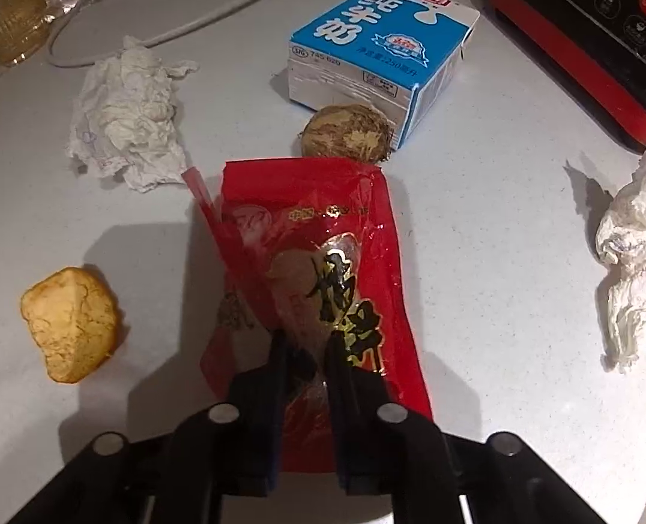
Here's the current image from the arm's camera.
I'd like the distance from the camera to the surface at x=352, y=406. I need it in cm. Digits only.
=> 8.3
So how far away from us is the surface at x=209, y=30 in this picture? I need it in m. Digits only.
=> 0.210
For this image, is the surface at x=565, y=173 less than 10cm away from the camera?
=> no
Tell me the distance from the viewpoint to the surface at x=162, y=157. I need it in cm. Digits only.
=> 14.8
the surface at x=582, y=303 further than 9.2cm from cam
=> yes
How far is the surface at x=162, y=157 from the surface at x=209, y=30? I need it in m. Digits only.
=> 0.130
